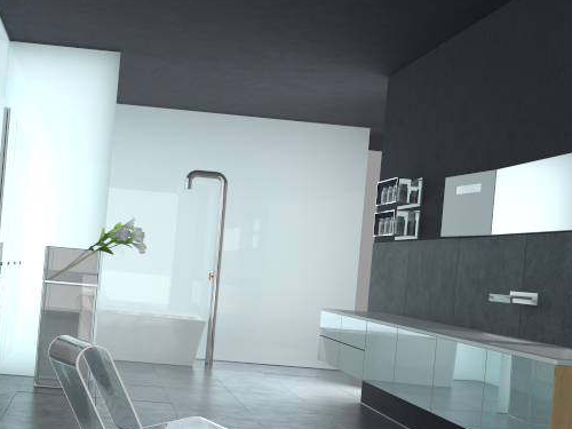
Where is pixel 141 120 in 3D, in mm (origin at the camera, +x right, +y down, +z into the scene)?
(-2198, -1427, 15356)

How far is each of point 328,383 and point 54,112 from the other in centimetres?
521

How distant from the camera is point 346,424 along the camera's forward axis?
9899mm

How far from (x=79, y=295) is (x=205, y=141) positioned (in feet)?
17.8

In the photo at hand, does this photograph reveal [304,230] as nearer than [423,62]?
No

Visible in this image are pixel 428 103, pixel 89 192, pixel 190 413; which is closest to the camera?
pixel 190 413

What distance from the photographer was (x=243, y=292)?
50.9 feet

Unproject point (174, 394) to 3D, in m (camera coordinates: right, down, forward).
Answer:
(-1.21, 1.96, 10.93)

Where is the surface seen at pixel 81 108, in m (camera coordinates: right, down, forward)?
(-2.32, -1.21, 11.42)

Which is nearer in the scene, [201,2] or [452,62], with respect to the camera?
[201,2]

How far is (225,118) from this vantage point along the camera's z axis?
51.2 ft

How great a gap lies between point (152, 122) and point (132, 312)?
118 inches

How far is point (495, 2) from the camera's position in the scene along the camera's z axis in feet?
28.6

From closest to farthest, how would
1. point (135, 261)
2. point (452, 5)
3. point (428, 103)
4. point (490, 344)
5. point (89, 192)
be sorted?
point (490, 344), point (452, 5), point (428, 103), point (89, 192), point (135, 261)

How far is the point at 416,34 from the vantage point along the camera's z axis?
9.95m

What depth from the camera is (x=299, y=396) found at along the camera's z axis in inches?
467

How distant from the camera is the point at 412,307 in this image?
1027 centimetres

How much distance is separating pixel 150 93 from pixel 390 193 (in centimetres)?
483

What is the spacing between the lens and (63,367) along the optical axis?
6.40 meters

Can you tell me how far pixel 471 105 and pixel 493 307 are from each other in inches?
77.6

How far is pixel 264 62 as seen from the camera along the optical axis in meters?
11.7

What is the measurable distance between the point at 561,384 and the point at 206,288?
33.8ft

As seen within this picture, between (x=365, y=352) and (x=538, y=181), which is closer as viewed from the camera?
(x=538, y=181)
